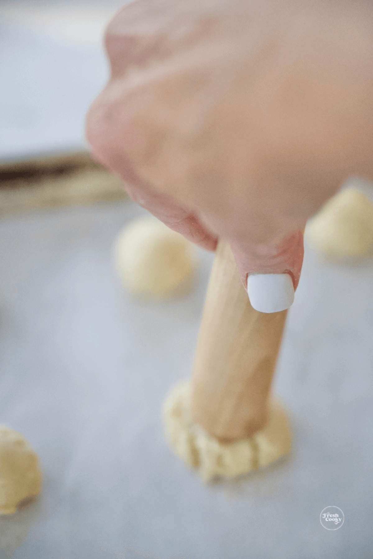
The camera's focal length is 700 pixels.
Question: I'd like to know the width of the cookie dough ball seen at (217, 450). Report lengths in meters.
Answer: 0.041 m

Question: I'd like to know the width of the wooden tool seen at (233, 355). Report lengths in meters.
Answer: 0.024 m

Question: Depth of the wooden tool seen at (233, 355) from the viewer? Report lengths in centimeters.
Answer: 19.8 cm

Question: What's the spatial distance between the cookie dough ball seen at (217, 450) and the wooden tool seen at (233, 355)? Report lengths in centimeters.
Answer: 4.4 cm

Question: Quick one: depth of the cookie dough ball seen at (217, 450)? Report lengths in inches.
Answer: 8.9 in

